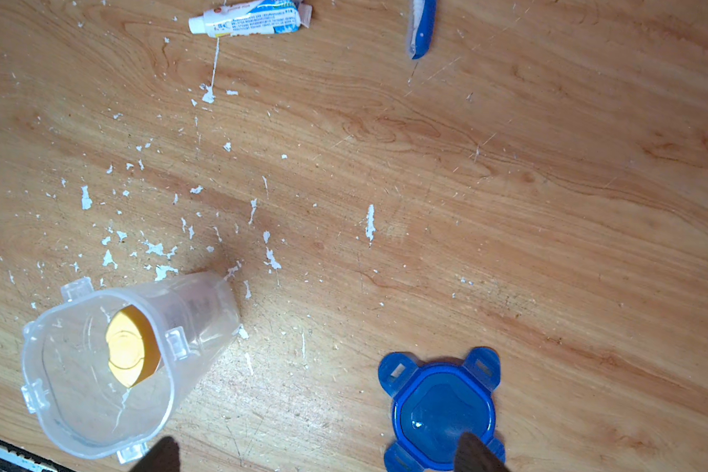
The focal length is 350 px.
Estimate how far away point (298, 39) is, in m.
0.30
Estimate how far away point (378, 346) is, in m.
0.31
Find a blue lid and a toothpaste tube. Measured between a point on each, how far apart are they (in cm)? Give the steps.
Blue lid: at (443, 404), depth ≈ 30.1 cm
Toothpaste tube: at (268, 14), depth ≈ 28.6 cm
Difference across the image ≈ 33.3 cm
Depth difference = 30.1 − 28.6 = 1.5 cm
Total distance = √(difference across the image² + depth difference²) = √(33.3² + 1.5²) = 33.3 cm
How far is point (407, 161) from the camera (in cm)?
30.0
